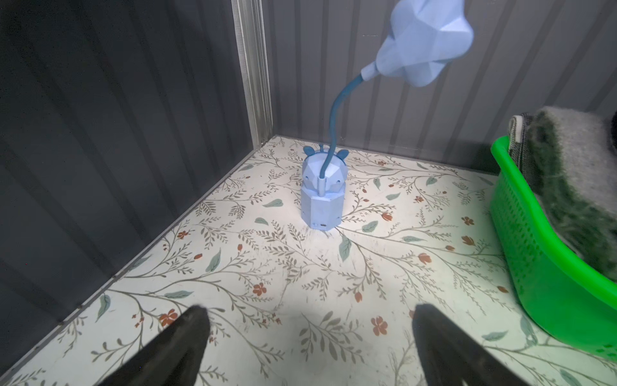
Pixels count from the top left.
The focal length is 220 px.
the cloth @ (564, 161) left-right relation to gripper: Right.
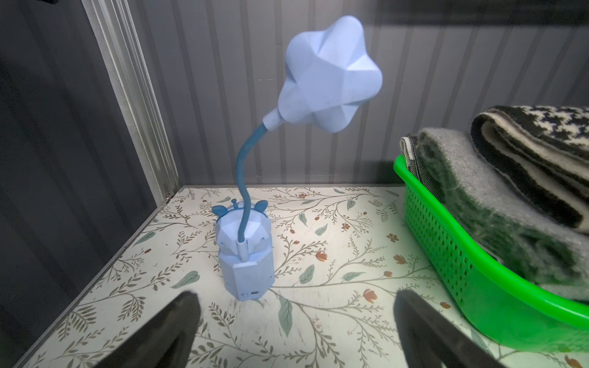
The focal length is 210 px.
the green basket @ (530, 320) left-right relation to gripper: Right.
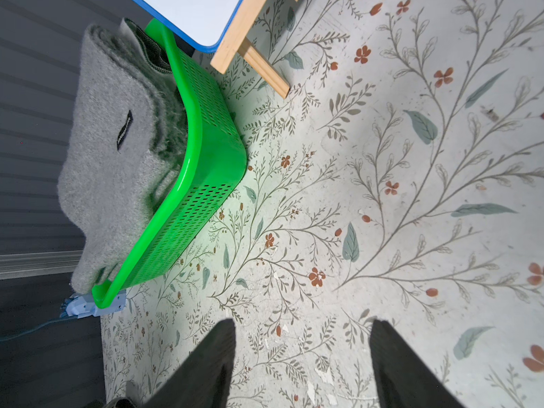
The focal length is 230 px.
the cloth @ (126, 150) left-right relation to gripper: Left.
